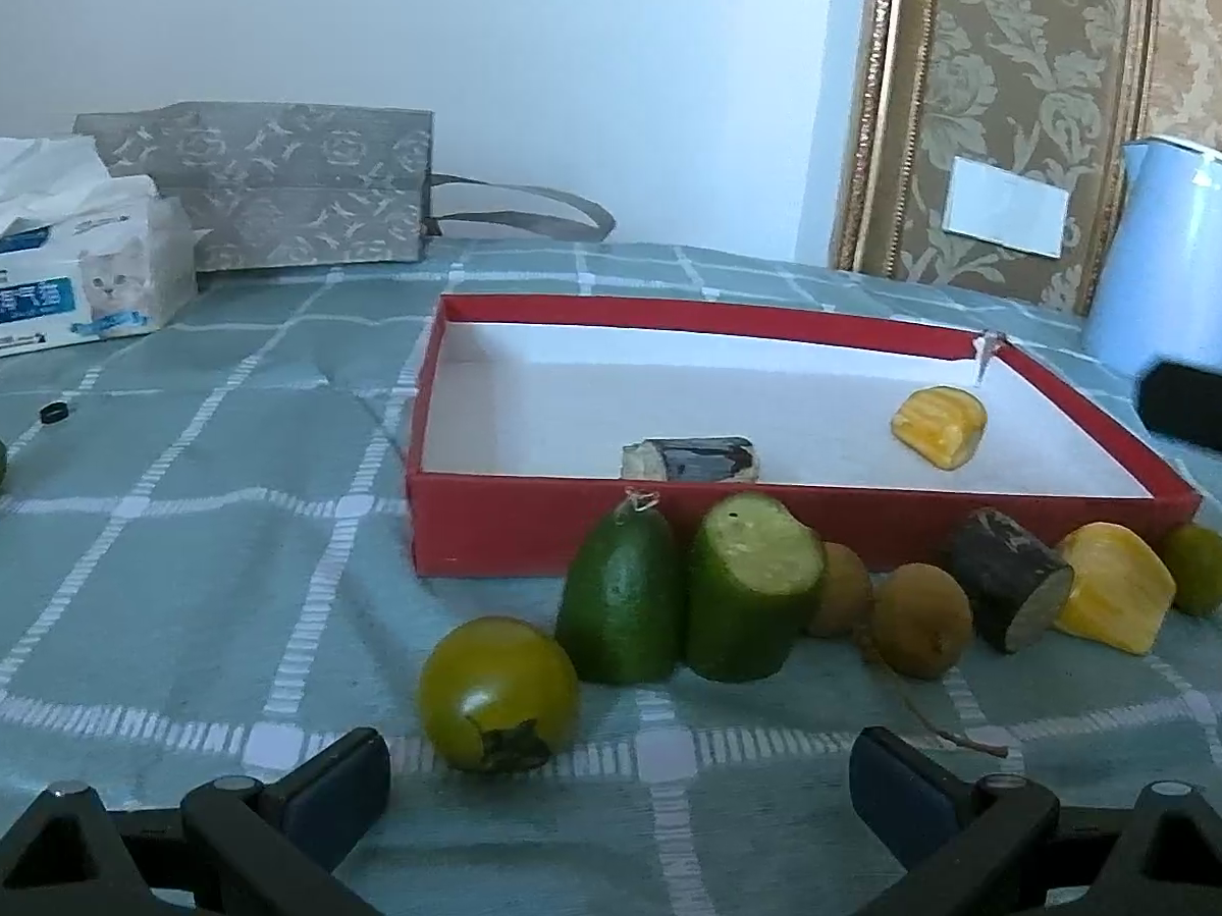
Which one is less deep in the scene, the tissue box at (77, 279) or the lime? Of the tissue box at (77, 279) and the lime, the one in front from the camera's view is the lime.
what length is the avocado Along its longest axis, the avocado measures 4.8 cm.
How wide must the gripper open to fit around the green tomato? The span of the green tomato from edge to edge is 3.4 cm.
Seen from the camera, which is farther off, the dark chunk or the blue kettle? Ranking the dark chunk and the blue kettle by depth, the farther comes out as the blue kettle.
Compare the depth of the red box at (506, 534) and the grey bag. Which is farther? Of the red box at (506, 534) and the grey bag, the camera is farther from the grey bag.
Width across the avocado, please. A grasp on the avocado requires a jaw opening of about 3.0 cm.
